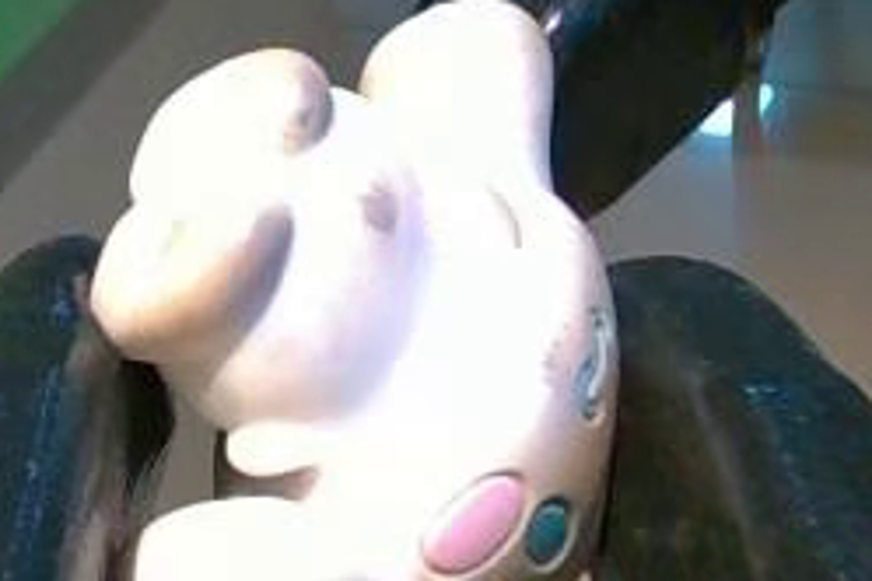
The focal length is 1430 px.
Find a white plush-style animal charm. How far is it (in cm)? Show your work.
Pixel: (365, 369)
Edges: (165, 380), (619, 339)
Span in the image = √((619 - 165)² + (380 - 339)²) = 456 px
Physical span ≈ 2.7 cm
Distance = focal length × physical span / span in the image = 1430 × 2.7 / 456 = 8.5 cm
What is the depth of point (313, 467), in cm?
8.0
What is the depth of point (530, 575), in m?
0.079
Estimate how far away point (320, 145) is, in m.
0.090
